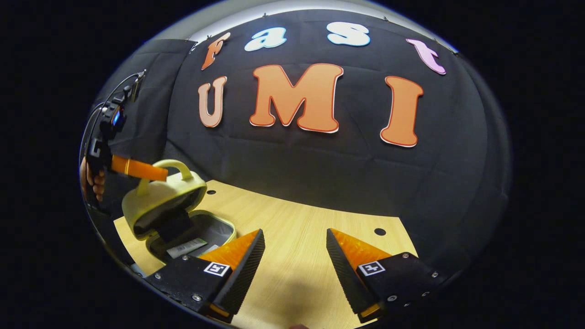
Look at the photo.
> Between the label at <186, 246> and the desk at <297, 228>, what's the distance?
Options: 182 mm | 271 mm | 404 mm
404 mm
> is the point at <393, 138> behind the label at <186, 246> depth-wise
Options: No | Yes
Yes
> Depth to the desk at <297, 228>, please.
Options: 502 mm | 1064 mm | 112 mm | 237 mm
502 mm
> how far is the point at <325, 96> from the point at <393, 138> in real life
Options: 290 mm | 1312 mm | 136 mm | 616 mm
290 mm
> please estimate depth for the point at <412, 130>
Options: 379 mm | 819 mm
379 mm
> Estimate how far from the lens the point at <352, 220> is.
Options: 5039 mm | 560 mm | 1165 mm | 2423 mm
560 mm
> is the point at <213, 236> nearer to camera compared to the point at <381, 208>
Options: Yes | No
Yes
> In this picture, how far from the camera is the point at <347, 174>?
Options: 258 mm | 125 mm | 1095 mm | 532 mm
532 mm
